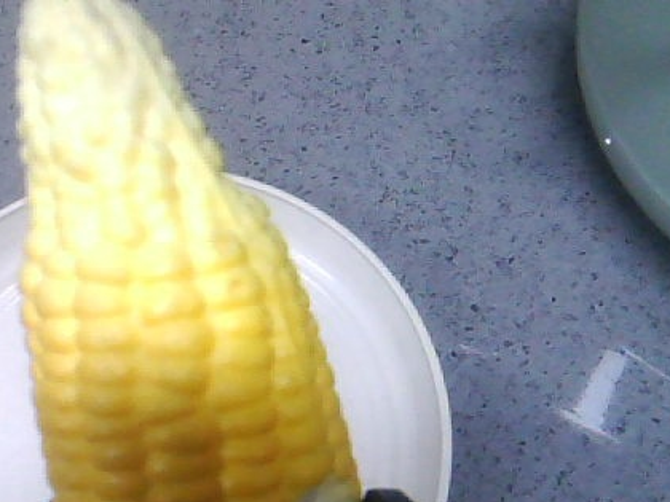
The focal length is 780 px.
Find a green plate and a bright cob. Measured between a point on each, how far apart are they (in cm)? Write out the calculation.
Green plate: pixel (664, 64), depth ~ 24.3 cm
Bright cob: pixel (203, 477), depth ~ 9.3 cm
Difference in the image plane ~ 17.2 cm
Depth difference = 24.3 - 9.3 = 15.0 cm
Total distance = sqrt(difference in the image plane**2 + depth difference**2) = sqrt(17.2**2 + 15.0**2) = 22.8 cm
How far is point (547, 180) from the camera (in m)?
0.308
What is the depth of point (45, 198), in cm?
9.6
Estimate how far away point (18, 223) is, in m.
0.283
